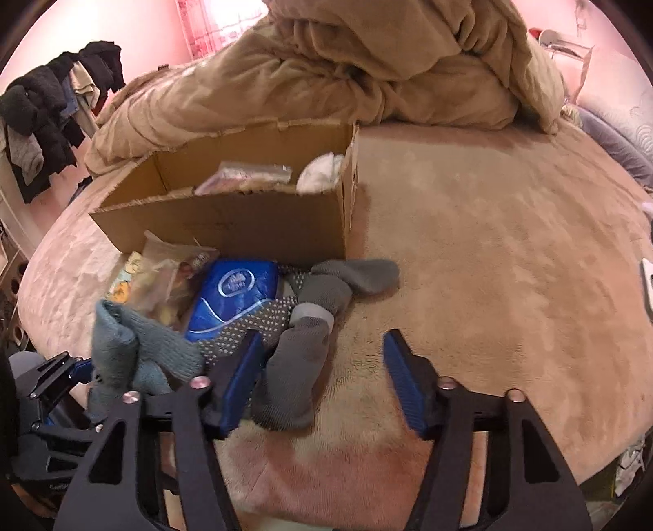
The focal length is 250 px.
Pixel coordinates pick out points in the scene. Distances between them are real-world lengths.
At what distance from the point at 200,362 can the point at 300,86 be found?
0.402 m

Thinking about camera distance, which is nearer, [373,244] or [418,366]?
[418,366]

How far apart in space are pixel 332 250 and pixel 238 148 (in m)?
0.166

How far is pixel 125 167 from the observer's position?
0.488m

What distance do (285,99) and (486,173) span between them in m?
0.313

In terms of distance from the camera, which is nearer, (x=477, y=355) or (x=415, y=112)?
(x=477, y=355)

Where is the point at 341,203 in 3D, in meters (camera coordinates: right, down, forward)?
(0.011, -0.036, 0.136)

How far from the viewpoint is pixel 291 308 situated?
0.137 m

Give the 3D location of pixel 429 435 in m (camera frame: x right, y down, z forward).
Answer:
(0.034, 0.053, 0.061)

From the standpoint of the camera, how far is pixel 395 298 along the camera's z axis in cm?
15.6

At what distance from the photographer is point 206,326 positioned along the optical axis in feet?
0.476

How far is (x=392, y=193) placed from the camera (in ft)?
0.743

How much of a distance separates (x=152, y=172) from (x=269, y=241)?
0.228 metres

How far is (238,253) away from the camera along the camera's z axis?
173 mm

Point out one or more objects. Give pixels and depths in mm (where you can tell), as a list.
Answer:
- dark grey sock (294,375): 110 mm
- grey dotted sock (261,322): 131 mm
- blue pack (236,294): 155 mm
- open cardboard box (244,220): 146 mm
- clear bag (249,174)

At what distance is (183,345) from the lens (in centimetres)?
12.2

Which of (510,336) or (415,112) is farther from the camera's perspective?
(415,112)

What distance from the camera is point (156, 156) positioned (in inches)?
9.69
